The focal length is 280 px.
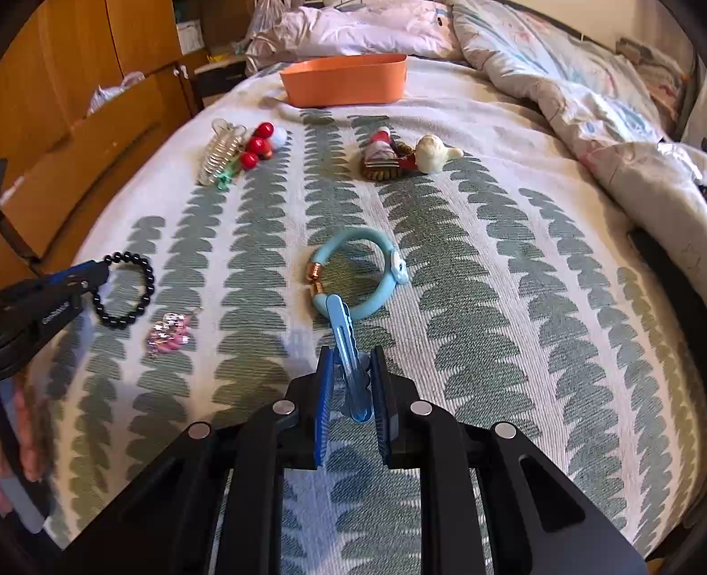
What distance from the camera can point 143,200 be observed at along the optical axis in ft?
0.80

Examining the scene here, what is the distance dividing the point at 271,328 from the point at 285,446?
107 millimetres

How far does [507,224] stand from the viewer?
0.594 feet

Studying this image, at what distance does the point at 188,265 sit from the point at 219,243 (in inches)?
1.25

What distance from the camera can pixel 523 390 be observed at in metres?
0.12

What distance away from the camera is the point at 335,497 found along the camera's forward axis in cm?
10.4

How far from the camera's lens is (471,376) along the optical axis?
128 mm

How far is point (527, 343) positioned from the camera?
13.1 cm

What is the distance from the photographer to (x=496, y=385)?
123mm

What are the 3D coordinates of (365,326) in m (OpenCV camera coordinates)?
(0.007, 0.022, 0.154)

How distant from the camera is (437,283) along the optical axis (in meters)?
0.16

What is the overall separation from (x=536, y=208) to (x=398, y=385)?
202 millimetres

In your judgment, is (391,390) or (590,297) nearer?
(391,390)

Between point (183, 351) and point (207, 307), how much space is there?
36 millimetres

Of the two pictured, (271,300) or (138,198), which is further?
(138,198)

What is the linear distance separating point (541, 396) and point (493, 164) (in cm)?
21.7

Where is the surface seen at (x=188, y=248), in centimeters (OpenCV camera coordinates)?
(-13.8, -3.3, 20.3)

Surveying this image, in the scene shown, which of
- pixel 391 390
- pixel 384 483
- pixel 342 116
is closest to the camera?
pixel 391 390

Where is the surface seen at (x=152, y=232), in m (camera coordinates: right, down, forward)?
(-0.193, -0.052, 0.214)

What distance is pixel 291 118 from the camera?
0.34 metres

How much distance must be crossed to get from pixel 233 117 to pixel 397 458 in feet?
1.58

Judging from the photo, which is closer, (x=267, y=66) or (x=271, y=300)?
(x=271, y=300)

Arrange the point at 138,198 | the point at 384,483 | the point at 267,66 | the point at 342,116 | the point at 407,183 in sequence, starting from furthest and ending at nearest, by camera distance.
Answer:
the point at 267,66
the point at 342,116
the point at 138,198
the point at 407,183
the point at 384,483
